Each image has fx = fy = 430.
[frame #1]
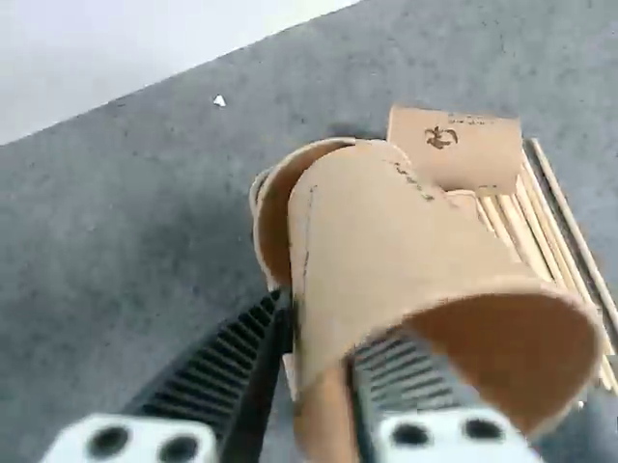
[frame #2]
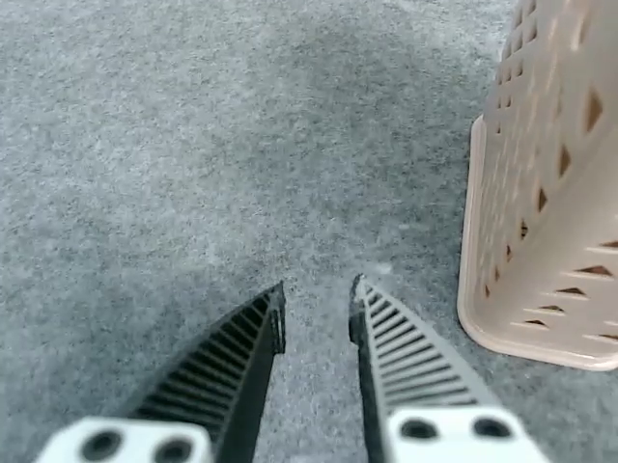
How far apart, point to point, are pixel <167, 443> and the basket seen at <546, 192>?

11 cm

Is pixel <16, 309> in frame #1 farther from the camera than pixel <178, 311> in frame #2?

Yes

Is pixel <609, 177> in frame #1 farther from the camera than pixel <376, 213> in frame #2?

Yes

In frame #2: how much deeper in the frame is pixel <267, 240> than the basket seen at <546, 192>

11 cm

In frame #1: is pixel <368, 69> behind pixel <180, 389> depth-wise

Yes

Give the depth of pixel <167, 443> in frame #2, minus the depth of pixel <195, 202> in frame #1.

-30 cm

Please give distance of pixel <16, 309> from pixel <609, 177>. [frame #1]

48 cm

